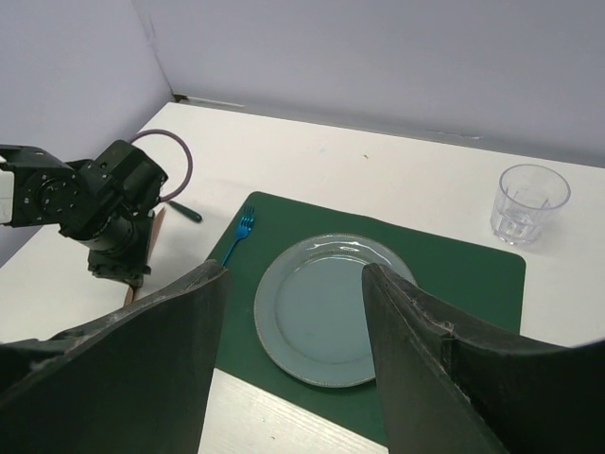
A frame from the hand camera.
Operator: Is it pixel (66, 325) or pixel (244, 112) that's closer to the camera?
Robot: Pixel (66, 325).
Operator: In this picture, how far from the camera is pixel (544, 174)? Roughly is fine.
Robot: 50 cm.
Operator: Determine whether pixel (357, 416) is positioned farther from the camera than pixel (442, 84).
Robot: Nope.
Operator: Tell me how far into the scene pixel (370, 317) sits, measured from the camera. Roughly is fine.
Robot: 14 cm.
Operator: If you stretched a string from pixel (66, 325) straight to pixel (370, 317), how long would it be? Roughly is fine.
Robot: 57 cm.
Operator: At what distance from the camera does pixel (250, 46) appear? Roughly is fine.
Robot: 75 cm.
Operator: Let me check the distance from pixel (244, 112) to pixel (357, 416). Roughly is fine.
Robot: 70 cm.
